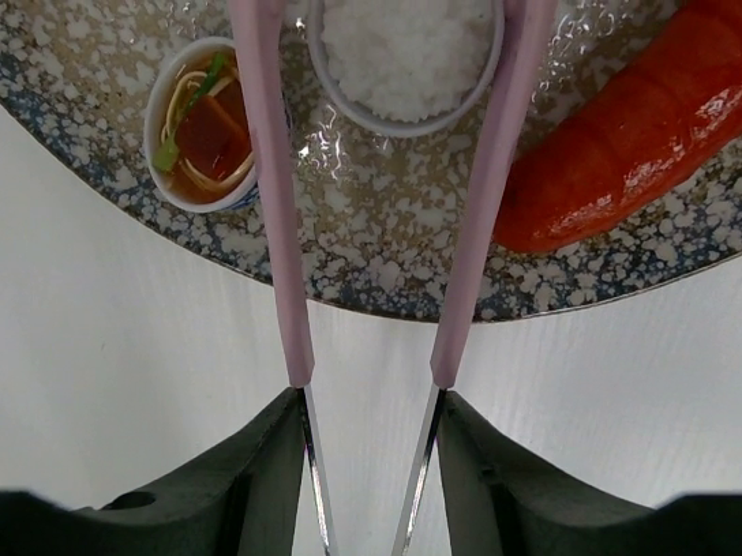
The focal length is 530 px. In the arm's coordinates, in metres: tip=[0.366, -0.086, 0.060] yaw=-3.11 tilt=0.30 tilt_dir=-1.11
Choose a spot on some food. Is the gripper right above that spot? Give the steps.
Food: pixel (654, 123)
Spot straight below the gripper: (393, 309)
Gap right in the picture ≈ 0.058 m
Gap up in the picture ≈ 0.074 m
Picture right, in the arm's axes = (cos(yaw), sin(yaw)) = (cos(-3.11), sin(-3.11)) = (-1.000, -0.032)
Picture up, in the arm's axes = (-sin(yaw), cos(yaw)) = (0.032, -1.000)
Move = gap right · picture right + gap up · picture up = 0.058 · (-1.000, -0.032) + 0.074 · (0.032, -1.000) = (-0.056, -0.076) m
Goal = tip + move = (0.366, -0.086) + (-0.056, -0.076) = (0.310, -0.162) m
Distance to move = √((-0.056)² + (-0.076)²) = 0.094 m
Lined up (within 0.02 m)? 0.094 ≥ 0.02, so no
